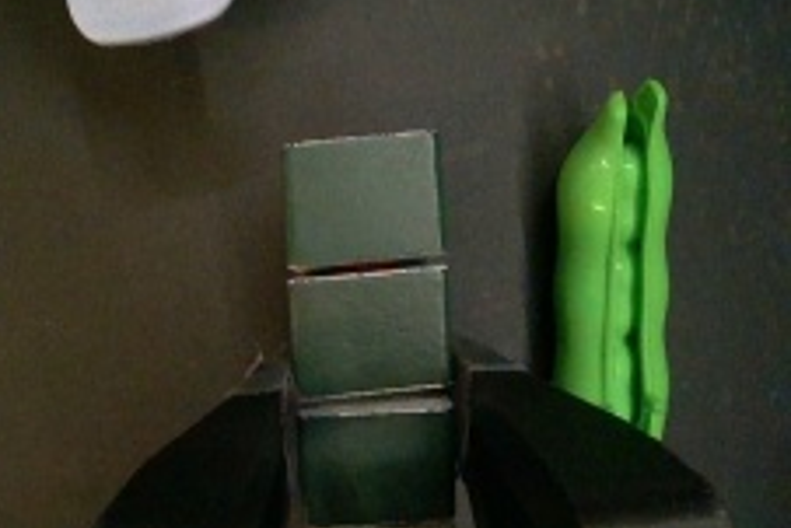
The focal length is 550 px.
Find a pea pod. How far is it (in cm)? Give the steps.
Pixel: (614, 260)
Opposite edges: (558, 260), (666, 260)
Size in pixels = 666 − 558 = 108 px
Real size ≈ 3.1 cm
Distance = focal length × real size / size in pixels = 550 × 3.1 / 108 = 15.8 cm
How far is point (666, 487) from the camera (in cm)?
7.6
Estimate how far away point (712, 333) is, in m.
0.187
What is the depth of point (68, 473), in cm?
18.1
